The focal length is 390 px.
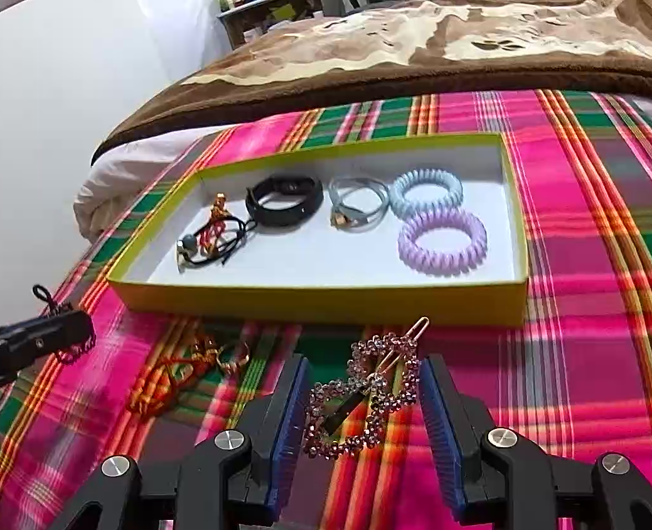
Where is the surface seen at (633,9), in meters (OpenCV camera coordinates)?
(1.073, -0.938, 0.816)

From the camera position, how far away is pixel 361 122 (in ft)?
1.312

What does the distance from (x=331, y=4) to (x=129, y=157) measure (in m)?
2.039

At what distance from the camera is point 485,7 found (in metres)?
1.217

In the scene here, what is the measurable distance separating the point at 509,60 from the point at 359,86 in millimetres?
351

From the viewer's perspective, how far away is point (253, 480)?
0.066 m

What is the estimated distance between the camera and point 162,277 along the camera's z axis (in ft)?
0.960

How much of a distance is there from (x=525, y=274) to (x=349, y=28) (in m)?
1.367

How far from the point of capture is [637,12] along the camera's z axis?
79.6 centimetres

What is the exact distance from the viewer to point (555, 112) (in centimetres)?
31.2

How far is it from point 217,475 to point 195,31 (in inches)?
98.81

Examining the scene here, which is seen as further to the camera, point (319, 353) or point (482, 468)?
point (319, 353)

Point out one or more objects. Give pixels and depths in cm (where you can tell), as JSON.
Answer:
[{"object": "rhinestone hair clip", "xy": [364, 394], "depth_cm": 12.0}, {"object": "purple coil tie", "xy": [443, 243]}, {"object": "tray", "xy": [327, 303], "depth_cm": 19.3}, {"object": "blue coil tie", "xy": [427, 190]}, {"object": "black band", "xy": [283, 200]}]

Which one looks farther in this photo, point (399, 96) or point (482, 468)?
point (399, 96)

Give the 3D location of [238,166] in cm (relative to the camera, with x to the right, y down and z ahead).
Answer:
(-8.0, -9.0, 33.9)

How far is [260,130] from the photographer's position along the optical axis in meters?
0.467

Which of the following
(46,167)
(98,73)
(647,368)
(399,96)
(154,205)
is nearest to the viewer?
(647,368)

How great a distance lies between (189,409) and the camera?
195 mm
